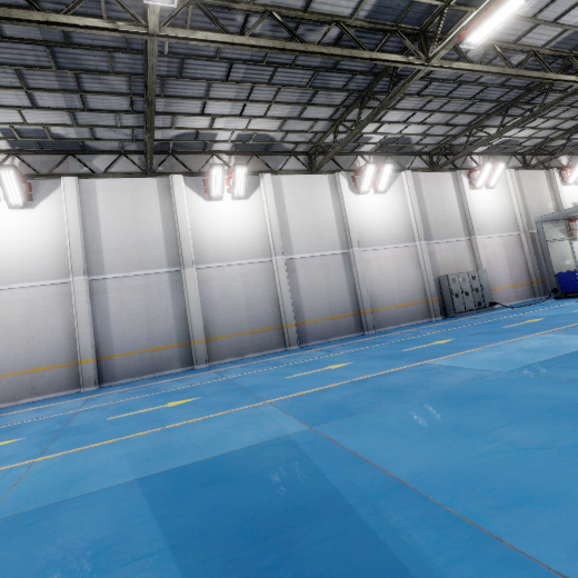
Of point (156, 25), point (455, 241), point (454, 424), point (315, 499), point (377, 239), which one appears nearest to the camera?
point (315, 499)

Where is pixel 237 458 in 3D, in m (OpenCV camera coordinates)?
(-0.68, 2.15, 4.63)

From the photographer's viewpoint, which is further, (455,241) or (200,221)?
(455,241)

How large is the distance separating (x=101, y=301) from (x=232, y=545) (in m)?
12.2

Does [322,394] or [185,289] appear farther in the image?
[185,289]

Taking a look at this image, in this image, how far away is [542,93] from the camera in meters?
15.5

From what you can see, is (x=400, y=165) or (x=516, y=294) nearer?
(x=400, y=165)

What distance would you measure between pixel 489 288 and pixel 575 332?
34.7 feet

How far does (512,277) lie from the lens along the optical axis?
21412mm

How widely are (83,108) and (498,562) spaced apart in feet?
45.1

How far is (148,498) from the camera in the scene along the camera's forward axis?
3888 mm

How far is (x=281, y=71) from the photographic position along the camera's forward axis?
10.9m

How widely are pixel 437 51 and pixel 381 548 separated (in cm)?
1159

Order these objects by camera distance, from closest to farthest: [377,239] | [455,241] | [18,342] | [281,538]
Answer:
[281,538], [18,342], [377,239], [455,241]

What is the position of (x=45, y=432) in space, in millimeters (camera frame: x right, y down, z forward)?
(-5170, 3023, 7389)

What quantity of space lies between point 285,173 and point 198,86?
6.35m

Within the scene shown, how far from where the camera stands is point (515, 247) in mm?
21797

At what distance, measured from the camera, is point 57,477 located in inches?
191

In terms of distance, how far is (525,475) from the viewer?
3382 millimetres

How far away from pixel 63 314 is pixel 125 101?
773 cm

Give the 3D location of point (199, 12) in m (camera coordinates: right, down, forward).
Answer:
(-2.19, -6.74, 8.21)

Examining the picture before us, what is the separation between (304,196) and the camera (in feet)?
55.3

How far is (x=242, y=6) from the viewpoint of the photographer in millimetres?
8074
